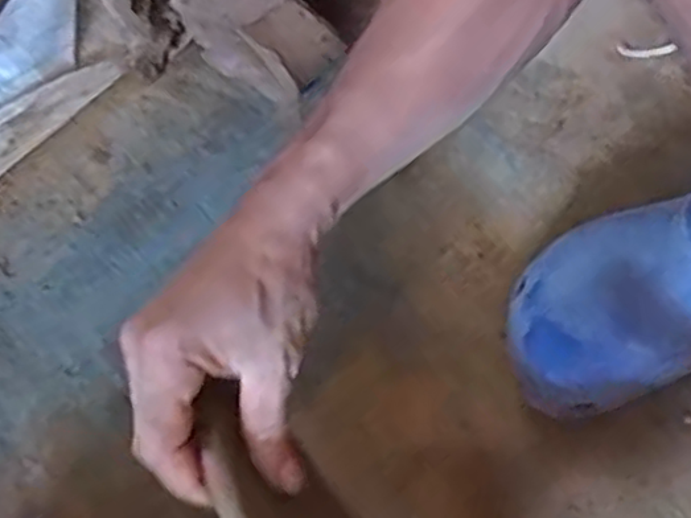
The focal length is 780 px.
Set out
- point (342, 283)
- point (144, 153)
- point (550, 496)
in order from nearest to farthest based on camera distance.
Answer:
1. point (550, 496)
2. point (342, 283)
3. point (144, 153)

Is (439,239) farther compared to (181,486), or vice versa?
(439,239)

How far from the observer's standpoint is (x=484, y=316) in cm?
50.9

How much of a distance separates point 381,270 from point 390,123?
15.6cm

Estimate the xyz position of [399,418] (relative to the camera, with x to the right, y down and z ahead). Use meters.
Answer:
(0.034, 0.097, 0.475)

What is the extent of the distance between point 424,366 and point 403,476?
70 mm

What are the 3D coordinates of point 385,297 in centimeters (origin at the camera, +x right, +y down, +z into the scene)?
(2.7, 2.5, 51.2)

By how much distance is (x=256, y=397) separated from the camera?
367mm

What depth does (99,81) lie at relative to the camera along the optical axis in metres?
0.59

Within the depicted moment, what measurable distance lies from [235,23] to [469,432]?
0.32 metres

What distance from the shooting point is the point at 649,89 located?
22.49 inches

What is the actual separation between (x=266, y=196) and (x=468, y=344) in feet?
0.63

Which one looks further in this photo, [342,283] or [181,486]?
[342,283]

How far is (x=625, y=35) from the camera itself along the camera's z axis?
59.0cm

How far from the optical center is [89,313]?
0.52 meters

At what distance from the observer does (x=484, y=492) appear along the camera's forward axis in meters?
0.45

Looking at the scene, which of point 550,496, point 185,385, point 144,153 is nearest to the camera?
point 185,385

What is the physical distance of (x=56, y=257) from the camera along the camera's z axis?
0.54 m

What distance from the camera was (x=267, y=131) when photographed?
57.3 cm

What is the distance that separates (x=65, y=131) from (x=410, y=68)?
0.31 meters

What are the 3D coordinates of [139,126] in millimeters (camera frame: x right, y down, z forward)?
(-149, -97, 578)

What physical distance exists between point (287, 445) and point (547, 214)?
262 millimetres

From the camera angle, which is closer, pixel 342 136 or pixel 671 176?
pixel 342 136
